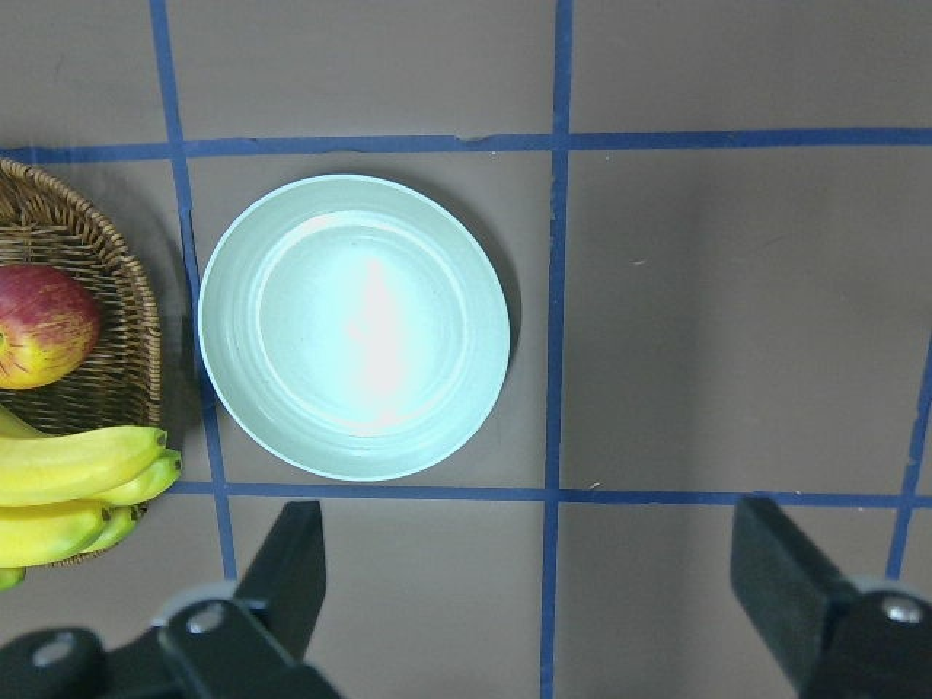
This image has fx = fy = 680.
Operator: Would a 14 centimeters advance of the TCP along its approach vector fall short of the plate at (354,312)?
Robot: yes
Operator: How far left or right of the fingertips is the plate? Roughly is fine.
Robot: left by 10 centimeters
